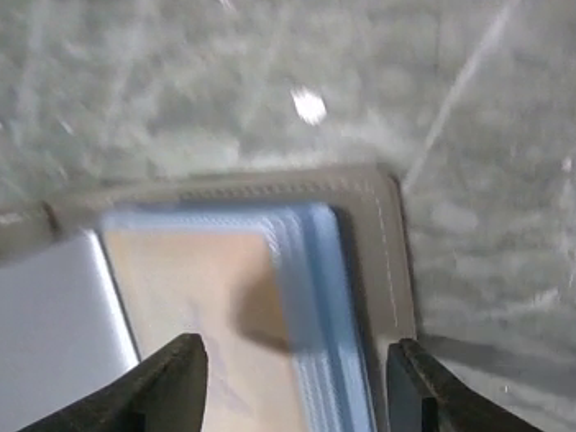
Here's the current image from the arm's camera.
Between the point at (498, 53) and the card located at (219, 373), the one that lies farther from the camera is the card located at (219, 373).
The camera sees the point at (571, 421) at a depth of 5.5 in.
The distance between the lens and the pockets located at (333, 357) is 6.1 in.
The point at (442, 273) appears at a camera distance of 5.6 in.
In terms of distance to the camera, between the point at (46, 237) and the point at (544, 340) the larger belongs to the point at (46, 237).
